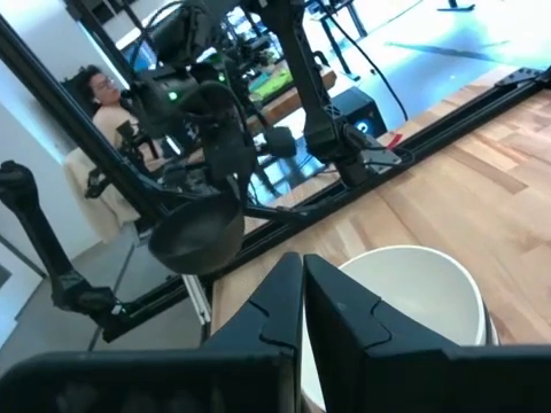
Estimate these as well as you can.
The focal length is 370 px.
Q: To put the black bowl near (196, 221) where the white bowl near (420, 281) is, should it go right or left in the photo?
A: right
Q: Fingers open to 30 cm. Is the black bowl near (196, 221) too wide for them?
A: no
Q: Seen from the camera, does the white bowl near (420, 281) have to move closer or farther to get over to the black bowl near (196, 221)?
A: farther
